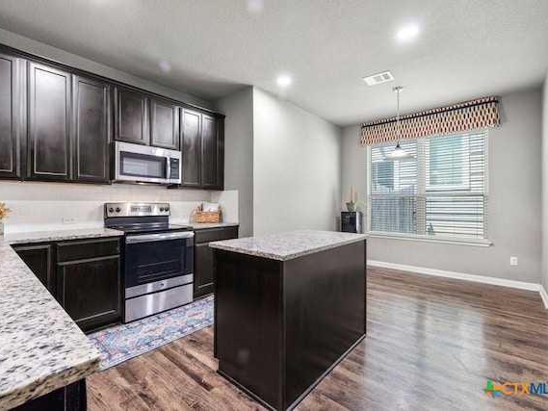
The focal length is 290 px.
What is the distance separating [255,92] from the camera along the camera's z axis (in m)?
3.92

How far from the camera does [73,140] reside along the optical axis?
2771 mm

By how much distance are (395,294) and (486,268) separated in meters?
1.69

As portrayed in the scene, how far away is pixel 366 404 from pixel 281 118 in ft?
11.9

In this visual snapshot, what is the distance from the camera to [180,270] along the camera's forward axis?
3305 millimetres

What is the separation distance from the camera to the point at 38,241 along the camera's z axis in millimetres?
2289

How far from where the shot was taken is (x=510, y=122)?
13.9 feet

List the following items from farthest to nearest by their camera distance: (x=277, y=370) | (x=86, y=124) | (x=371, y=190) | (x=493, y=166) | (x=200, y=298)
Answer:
(x=371, y=190)
(x=493, y=166)
(x=200, y=298)
(x=86, y=124)
(x=277, y=370)

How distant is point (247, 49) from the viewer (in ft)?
9.75

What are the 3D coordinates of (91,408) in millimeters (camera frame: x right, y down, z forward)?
(-1075, 1192, 1666)

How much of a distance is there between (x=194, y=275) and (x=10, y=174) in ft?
6.60

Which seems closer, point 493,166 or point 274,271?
point 274,271

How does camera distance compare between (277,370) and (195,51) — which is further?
(195,51)

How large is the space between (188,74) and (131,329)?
292 cm

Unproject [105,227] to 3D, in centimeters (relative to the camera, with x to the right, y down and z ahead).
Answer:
(-191, 25, 321)

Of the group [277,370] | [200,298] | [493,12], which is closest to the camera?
[277,370]

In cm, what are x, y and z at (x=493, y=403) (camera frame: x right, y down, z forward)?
(133, 120, 181)

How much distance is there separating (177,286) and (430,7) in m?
3.54

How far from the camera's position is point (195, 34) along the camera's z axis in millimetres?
2694

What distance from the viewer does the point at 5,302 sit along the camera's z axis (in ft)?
2.82

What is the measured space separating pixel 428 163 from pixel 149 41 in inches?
176

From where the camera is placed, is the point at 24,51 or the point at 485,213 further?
the point at 485,213

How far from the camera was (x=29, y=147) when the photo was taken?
2.51 metres
